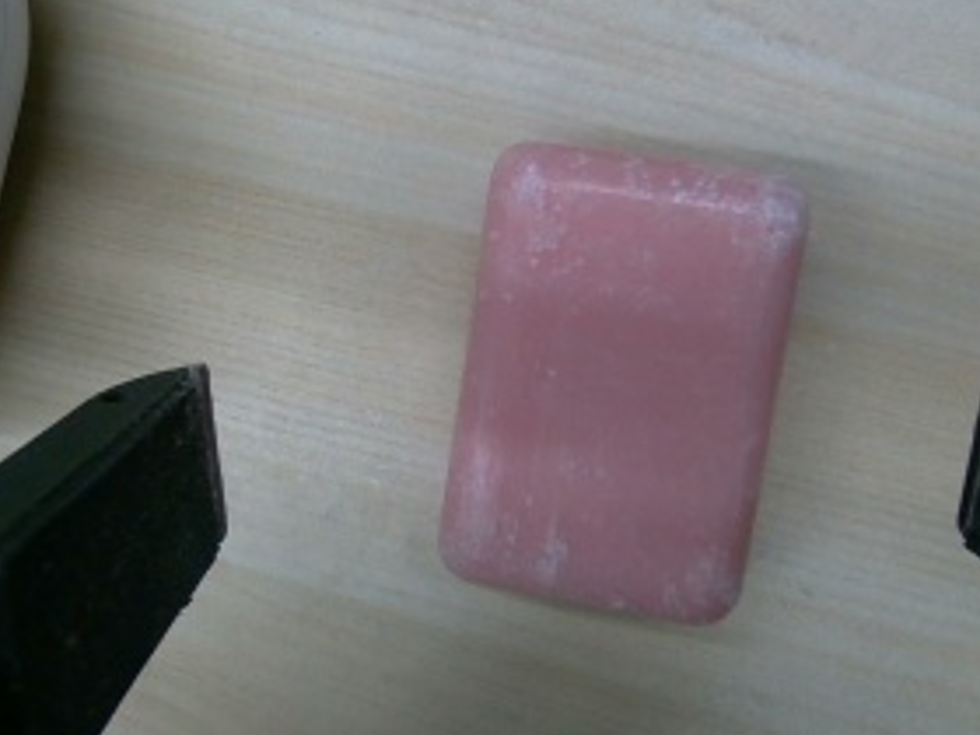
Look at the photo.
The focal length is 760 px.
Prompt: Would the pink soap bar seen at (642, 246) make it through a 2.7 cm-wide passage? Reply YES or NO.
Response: NO

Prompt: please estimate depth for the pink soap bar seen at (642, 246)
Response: approximately 12.1 cm

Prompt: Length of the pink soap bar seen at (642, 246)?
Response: approximately 7.3 cm

